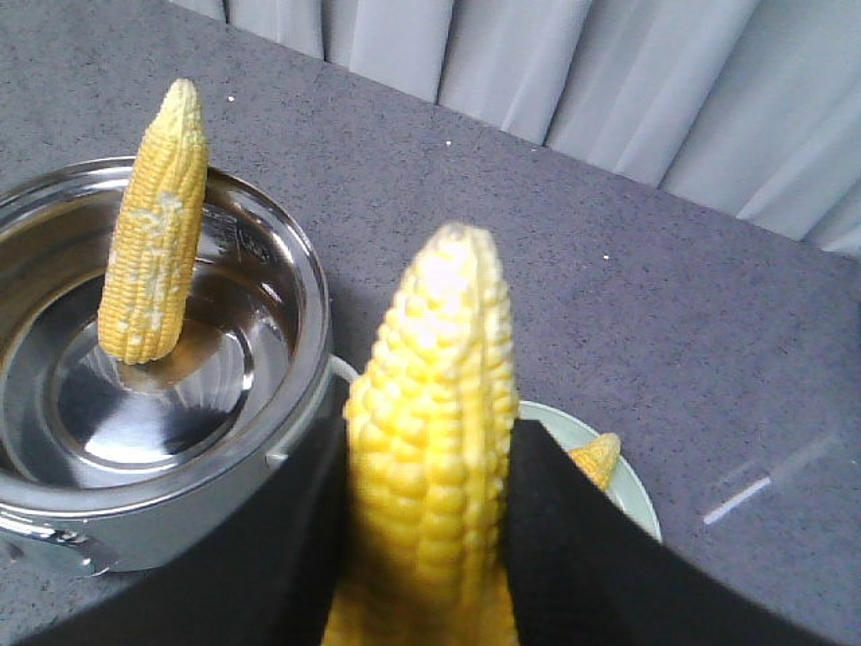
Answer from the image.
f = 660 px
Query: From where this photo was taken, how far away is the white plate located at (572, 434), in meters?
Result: Maybe 0.479 m.
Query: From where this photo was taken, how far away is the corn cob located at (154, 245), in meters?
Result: Maybe 0.405 m.
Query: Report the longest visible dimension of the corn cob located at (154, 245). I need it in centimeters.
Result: About 17.8 cm, I think.
